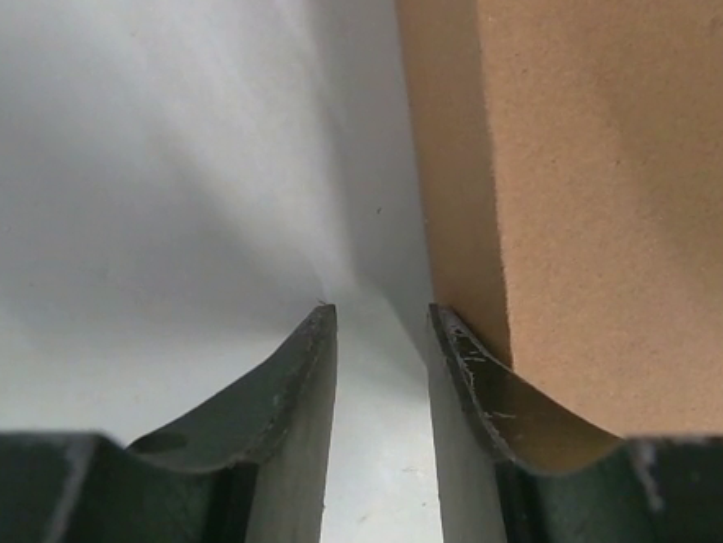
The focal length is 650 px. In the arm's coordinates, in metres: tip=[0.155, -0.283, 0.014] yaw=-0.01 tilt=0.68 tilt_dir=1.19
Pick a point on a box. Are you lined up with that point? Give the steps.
Box: pixel (676, 123)
Where the gripper would land if it went straight down: (361, 308)
Offset right in the image ≈ 0.083 m
Offset up in the image ≈ 0.043 m
Image right, in the arm's axes = (cos(yaw), sin(yaw)) = (cos(-0.01), sin(-0.01)) = (1.000, -0.010)
Image up, in the arm's axes = (-sin(yaw), cos(yaw)) = (0.010, 1.000)
Move = offset right × image right + offset up × image up = 0.083 × (1.000, -0.010) + 0.043 × (0.010, 1.000) = (0.083, 0.042) m
Goal = tip + move = (0.155, -0.283) + (0.083, 0.042) = (0.238, -0.241) m
Length of the move = √(0.083² + 0.042²) = 0.093 m
Lined up (within 0.02 m)? 0.093 ≥ 0.02, so no
